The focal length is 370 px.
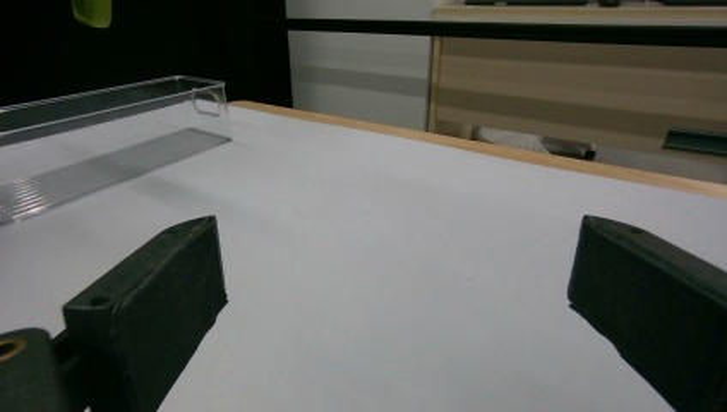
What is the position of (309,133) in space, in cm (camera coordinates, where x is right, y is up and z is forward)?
(-7.3, 9.9, 51.1)

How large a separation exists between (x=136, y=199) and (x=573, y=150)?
209.8cm

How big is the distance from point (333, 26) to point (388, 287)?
1229 millimetres

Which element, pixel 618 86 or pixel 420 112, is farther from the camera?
pixel 420 112

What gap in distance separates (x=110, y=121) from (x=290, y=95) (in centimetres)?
142.4

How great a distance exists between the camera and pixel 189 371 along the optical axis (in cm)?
18.7

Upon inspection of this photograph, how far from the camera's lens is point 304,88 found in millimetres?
1820

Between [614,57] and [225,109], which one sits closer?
[225,109]

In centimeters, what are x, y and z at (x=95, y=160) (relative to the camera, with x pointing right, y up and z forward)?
(-25.8, 4.3, 35.6)

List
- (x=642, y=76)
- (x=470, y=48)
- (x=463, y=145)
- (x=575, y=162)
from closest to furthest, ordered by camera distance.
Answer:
(x=575, y=162)
(x=463, y=145)
(x=642, y=76)
(x=470, y=48)

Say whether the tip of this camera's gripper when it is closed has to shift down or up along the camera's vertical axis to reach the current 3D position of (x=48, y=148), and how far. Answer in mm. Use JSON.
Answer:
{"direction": "up", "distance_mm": 56}

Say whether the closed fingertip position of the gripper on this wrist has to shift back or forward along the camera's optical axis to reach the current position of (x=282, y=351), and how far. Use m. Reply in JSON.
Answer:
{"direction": "forward", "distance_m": 0.086}

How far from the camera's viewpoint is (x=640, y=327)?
2.98 inches

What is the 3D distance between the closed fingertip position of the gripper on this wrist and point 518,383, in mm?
123

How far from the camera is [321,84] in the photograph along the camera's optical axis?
69.44 inches

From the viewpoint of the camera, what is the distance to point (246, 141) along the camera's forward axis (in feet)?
1.598

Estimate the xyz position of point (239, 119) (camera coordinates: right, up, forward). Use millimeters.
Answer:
(-191, 134, 576)

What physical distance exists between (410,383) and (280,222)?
0.577 ft

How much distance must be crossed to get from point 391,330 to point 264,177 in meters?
0.236

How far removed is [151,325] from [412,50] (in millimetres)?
1553

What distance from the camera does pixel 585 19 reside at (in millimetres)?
1149

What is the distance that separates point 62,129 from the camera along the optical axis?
326mm

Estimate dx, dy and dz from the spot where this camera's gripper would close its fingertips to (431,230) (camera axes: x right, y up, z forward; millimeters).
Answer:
(46, -13, 185)

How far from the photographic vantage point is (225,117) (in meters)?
0.469

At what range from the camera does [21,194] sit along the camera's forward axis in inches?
12.55

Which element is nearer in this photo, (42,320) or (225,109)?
(42,320)

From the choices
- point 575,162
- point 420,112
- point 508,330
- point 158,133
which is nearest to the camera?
point 508,330
